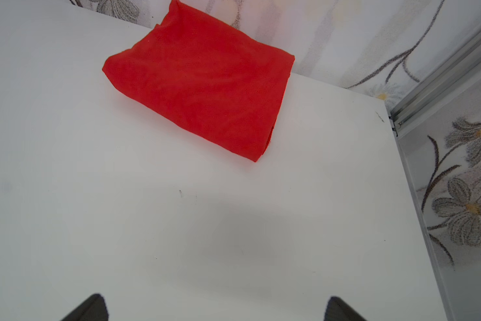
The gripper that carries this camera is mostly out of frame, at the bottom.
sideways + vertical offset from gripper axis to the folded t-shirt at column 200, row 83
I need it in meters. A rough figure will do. Move the gripper 0.02 m to the left and 0.07 m up.
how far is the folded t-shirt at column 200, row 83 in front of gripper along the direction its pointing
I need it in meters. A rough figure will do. Roughly 0.29 m ahead of the tips.
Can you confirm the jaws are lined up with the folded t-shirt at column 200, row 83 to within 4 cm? no
